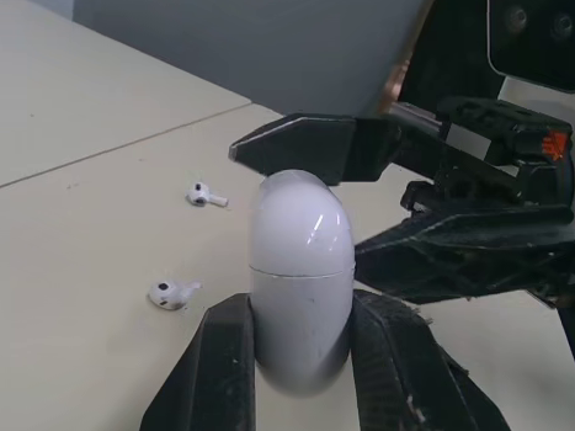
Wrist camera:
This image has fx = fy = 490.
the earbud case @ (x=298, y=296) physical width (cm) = 1.8
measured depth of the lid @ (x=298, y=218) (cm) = 8.5
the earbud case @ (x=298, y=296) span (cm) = 4.3
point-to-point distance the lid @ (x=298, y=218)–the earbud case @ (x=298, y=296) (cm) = 1.4
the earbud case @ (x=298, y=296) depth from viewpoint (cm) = 8.3
